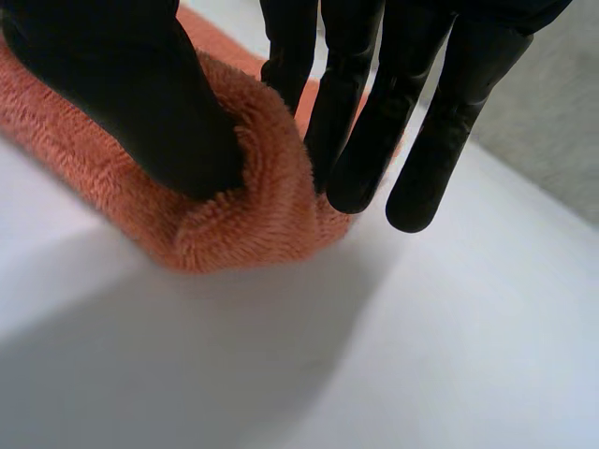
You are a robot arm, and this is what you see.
Prompt: From the camera, how far is the surface at (581, 123)? (in metres)
Response: I'd estimate 0.497 meters.

Prompt: What is the true 3D distance from the surface at (584, 45) to the surface at (424, 191)? (in metres)
Response: That's roughly 0.534 meters.

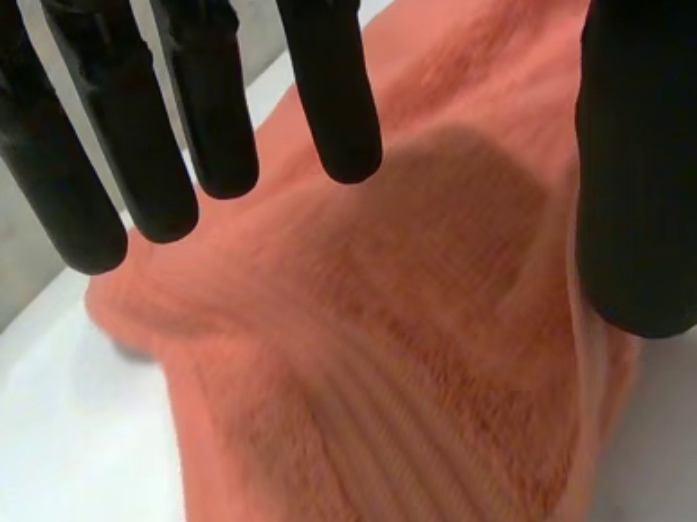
Prompt: From the camera, how far is the surface at (58, 60)? (in metres)
Response: I'd estimate 0.587 meters.

Prompt: What is the true 3D distance from the surface at (29, 299) to the surface at (263, 69)? (in metres)
Response: That's roughly 0.299 meters.

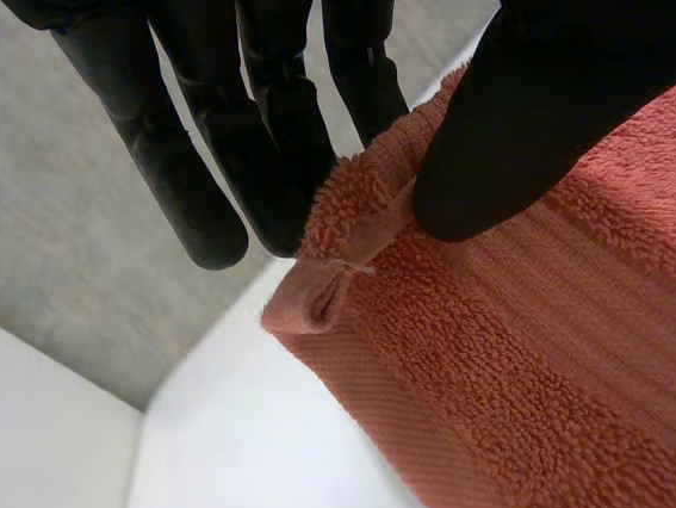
Prompt: From the camera, how far is the surface at (103, 111)? (in metres)
Response: I'd estimate 0.494 meters.

Prompt: What is the true 3D distance from the surface at (148, 279) to the surface at (16, 203)? (in metres)
Response: That's roughly 0.154 meters.

